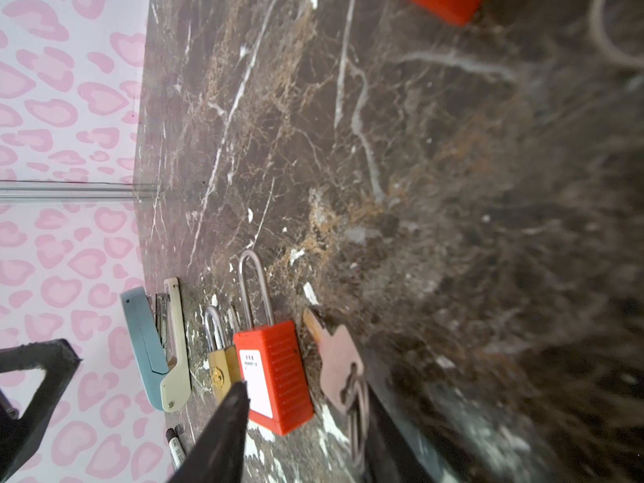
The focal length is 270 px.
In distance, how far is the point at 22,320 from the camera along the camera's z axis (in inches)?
20.45

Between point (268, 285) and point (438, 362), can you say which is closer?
point (438, 362)

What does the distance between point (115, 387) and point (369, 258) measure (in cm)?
75.3

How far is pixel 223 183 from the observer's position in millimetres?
198

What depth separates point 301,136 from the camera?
0.124 m

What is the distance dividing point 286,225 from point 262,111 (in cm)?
6.2

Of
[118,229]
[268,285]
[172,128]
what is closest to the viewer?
[268,285]

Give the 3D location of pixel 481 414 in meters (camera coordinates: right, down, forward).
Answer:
(0.042, 0.044, 0.077)

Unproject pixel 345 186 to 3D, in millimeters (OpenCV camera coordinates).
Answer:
(8, -20, 106)

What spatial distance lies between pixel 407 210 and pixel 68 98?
639mm

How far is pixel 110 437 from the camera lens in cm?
54.8

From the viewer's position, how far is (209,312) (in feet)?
0.718

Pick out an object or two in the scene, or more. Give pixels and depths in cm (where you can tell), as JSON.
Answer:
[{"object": "red padlock", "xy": [277, 376], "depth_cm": 12.6}, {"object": "key", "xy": [340, 364]}]

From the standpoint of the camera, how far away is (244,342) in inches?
5.65

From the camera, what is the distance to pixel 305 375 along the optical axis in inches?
5.39

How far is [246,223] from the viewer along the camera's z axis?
173mm

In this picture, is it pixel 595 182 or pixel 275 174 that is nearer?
pixel 595 182
